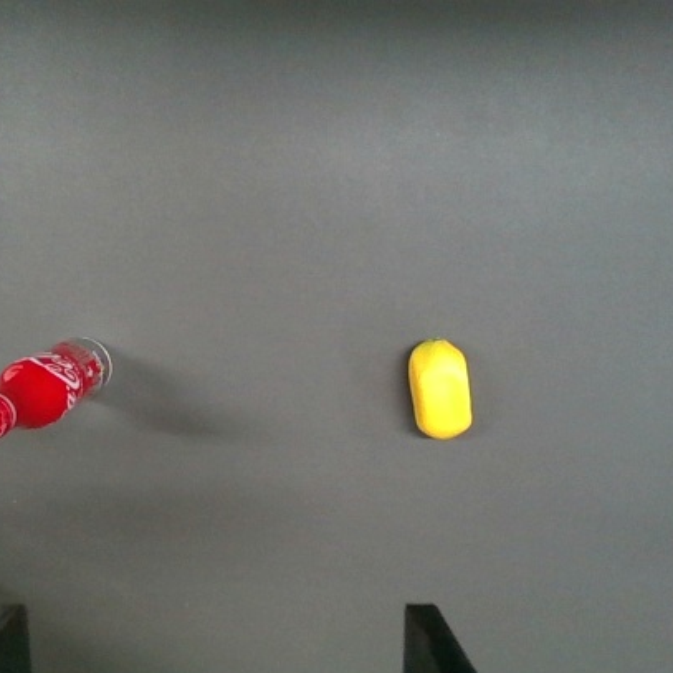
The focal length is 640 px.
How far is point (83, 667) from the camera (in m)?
0.63
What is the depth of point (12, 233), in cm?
53.4
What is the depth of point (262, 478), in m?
0.57
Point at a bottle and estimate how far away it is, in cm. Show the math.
Position in the image: (40, 387)
Edge pixels: (18, 359), (49, 421)
Size in pixels = √((49 - 18)² + (421 - 359)²) = 69 px
True size ≈ 4.8 cm
Distance = focal length · true size / size in pixels = 640 · 4.8 / 69 = 44.5 cm
